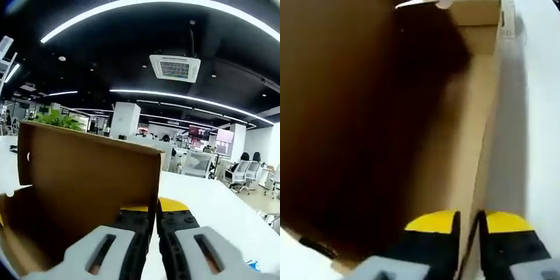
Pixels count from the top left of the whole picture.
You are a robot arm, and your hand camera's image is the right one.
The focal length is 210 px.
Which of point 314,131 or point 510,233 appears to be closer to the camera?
point 510,233

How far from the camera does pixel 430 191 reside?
181 mm

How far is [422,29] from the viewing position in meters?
0.261

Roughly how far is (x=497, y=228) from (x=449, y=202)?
83 millimetres

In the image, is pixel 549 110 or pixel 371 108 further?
pixel 371 108

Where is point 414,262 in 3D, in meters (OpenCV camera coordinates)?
(-0.005, 0.047, 0.069)

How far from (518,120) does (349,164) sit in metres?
0.186

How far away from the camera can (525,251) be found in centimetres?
6.6

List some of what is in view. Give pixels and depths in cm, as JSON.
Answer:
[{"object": "cardboard shoe box", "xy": [460, 109], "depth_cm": 22.3}]

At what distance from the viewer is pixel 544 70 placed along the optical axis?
228mm

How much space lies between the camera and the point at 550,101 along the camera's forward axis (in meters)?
0.199

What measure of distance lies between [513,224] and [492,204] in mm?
79

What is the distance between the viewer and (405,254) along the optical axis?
0.074 meters

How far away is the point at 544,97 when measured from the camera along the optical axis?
20.4 cm

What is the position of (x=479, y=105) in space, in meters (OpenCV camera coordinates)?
(0.067, -0.039, 0.220)

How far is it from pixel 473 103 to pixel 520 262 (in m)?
0.187

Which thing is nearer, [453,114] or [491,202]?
[491,202]

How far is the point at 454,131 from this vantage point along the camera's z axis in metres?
0.212
